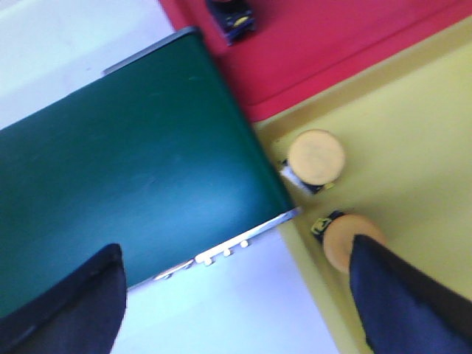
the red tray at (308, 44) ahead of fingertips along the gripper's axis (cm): 25.5
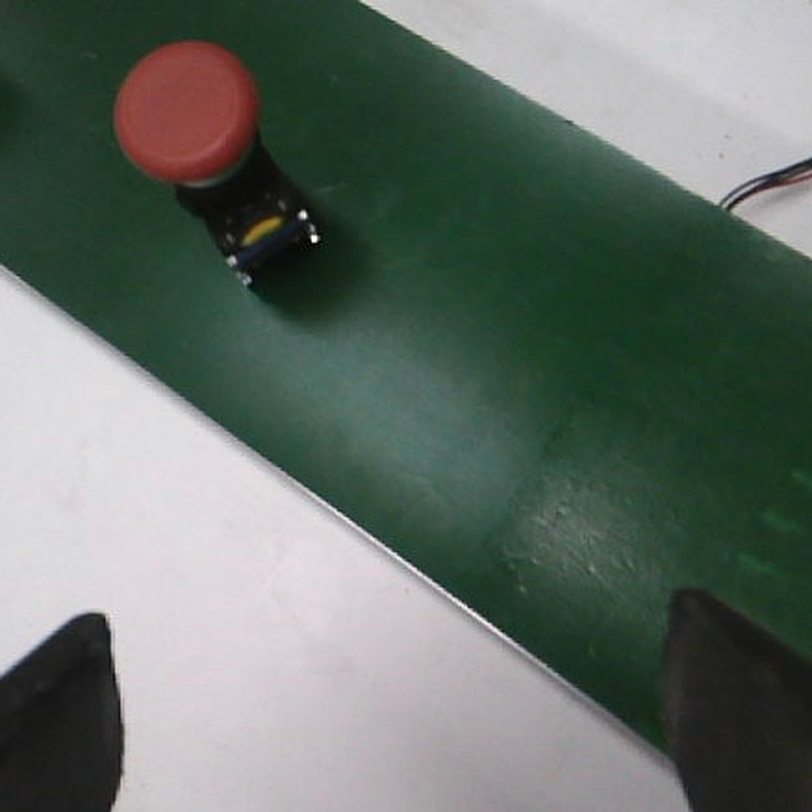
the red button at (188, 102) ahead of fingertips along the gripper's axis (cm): 15.2
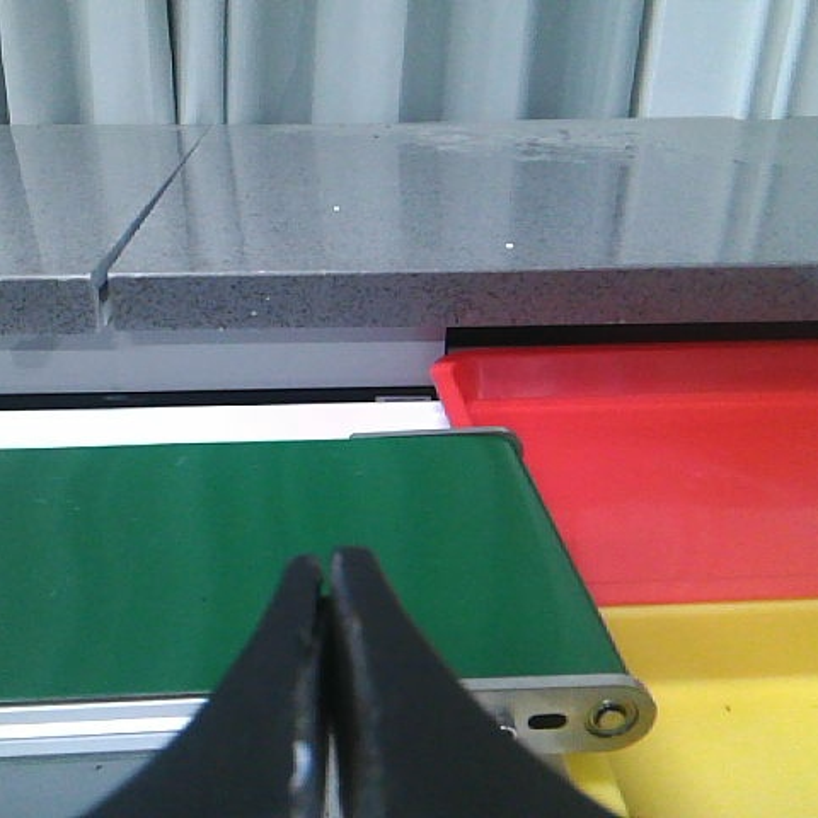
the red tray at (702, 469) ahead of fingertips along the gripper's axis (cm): 34.2
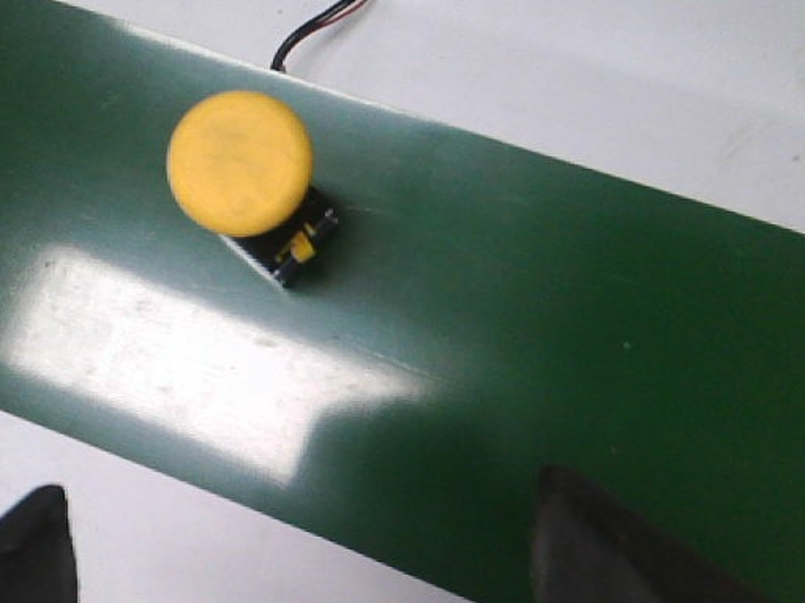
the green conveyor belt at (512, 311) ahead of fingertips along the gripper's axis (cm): 14.7
